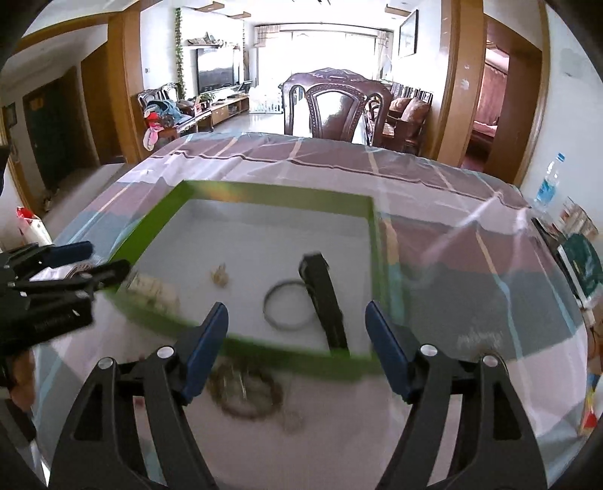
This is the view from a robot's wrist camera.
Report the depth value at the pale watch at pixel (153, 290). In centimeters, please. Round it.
19 centimeters
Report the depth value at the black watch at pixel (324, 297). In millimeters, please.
219 millimeters
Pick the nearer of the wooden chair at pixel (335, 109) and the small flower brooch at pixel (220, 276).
the small flower brooch
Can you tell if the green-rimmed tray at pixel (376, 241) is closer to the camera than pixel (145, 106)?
yes
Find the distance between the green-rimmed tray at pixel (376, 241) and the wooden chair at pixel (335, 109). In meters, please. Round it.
0.82 meters
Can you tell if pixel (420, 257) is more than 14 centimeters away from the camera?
yes
